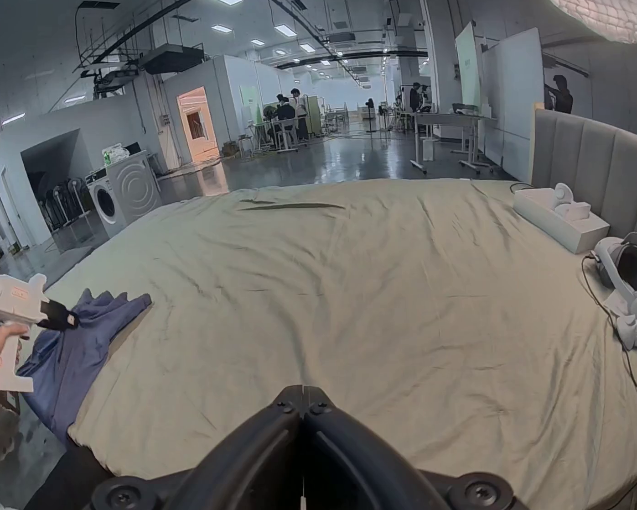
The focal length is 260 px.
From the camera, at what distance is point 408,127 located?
5.949m

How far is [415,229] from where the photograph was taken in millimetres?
632

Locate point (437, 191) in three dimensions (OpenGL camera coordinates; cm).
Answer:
(43.3, 23.5, -87.1)

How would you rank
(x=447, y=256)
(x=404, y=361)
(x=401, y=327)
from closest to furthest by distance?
(x=404, y=361), (x=401, y=327), (x=447, y=256)

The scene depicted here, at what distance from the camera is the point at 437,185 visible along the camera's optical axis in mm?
926

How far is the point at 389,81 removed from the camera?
574.7 cm

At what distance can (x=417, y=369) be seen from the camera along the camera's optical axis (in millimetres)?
301

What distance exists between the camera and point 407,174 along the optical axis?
2.971 m

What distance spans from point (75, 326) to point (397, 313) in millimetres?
650

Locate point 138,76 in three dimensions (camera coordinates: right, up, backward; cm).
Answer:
(-495.3, 532.4, -511.5)

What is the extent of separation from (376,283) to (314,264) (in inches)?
5.57

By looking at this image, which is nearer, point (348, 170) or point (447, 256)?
point (447, 256)

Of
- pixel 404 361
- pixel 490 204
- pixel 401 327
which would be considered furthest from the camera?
pixel 490 204

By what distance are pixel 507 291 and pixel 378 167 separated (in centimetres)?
326.0

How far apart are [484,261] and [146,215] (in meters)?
1.502

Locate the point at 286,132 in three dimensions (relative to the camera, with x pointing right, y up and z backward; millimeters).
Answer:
(-696, 2842, -5600)

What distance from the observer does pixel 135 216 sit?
2.278 meters

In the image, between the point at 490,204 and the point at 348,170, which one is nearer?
the point at 490,204

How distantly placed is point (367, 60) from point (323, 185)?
6.767m

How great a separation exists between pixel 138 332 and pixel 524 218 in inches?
40.81

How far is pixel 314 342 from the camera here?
1.186ft

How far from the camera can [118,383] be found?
30.2cm

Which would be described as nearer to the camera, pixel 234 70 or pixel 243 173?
pixel 243 173
